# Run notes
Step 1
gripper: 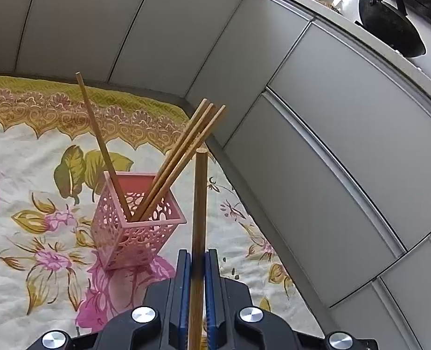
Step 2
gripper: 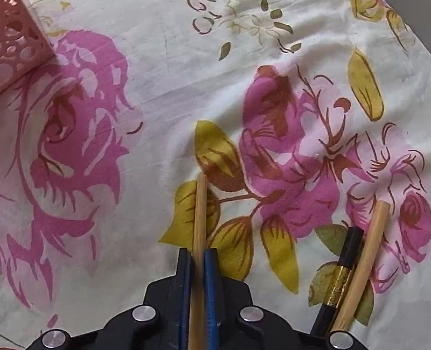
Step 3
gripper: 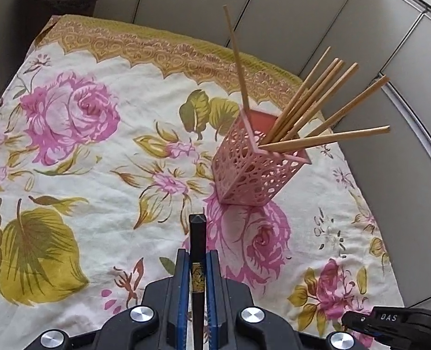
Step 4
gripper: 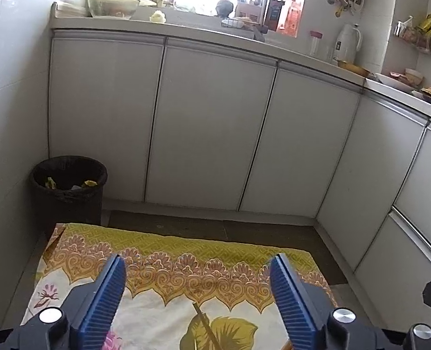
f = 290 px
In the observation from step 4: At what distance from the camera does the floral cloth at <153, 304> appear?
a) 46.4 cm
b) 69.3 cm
a

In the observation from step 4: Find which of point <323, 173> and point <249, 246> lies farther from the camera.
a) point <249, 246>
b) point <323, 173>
b

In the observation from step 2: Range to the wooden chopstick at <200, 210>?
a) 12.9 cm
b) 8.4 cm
a

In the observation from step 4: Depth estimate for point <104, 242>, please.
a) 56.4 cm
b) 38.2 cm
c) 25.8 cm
a

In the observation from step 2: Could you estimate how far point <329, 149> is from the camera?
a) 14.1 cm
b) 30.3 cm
a

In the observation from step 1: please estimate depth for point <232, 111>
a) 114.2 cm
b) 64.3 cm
a

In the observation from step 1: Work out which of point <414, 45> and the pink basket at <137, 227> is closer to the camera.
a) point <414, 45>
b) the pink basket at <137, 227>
b

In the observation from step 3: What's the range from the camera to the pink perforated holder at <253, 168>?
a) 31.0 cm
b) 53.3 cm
a

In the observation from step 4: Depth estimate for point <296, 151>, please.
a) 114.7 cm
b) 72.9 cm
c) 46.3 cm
a

